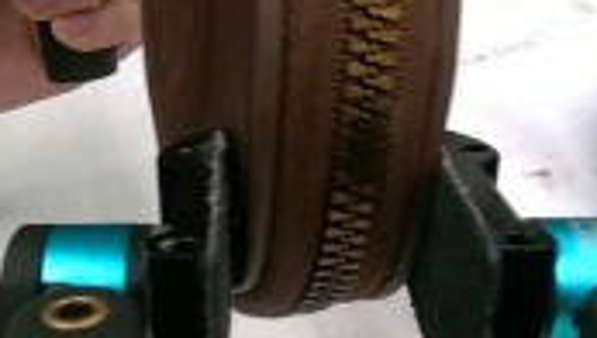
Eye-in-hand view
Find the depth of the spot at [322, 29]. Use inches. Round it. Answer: 4 in.
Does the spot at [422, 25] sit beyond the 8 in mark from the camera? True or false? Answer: False.
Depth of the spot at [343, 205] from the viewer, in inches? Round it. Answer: 4 in.
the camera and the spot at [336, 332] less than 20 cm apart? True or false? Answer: False.
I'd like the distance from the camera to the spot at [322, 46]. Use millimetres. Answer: 100 mm.
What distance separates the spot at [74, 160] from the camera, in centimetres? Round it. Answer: 38 cm.
